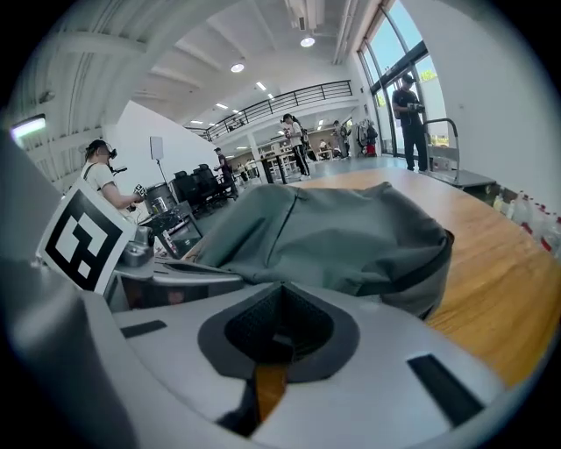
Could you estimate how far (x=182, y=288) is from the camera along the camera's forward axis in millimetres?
89

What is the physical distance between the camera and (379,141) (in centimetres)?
403.1

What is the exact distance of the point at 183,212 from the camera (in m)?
1.267

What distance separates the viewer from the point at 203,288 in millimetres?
103

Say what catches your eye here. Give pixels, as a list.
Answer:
- bag (342, 231)

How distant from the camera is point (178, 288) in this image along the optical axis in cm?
8.6

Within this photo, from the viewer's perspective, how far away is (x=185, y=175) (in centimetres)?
270.4

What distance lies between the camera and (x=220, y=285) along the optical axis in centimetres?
11.8
